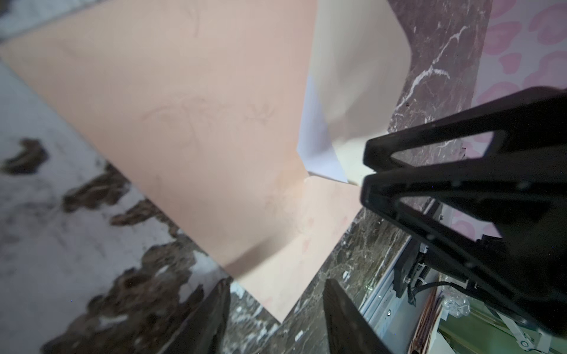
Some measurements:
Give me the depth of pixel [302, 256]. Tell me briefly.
Depth: 132 mm.
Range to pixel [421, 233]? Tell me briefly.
Depth: 87 mm.
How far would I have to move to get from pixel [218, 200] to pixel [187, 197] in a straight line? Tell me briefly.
approx 13 mm
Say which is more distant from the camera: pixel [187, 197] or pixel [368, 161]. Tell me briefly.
That would be pixel [368, 161].
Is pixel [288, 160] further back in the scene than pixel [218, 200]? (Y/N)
Y
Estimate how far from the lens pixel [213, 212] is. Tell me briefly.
About 84 mm from the camera.
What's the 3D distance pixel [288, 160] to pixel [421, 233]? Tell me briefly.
My estimate is 68 mm.
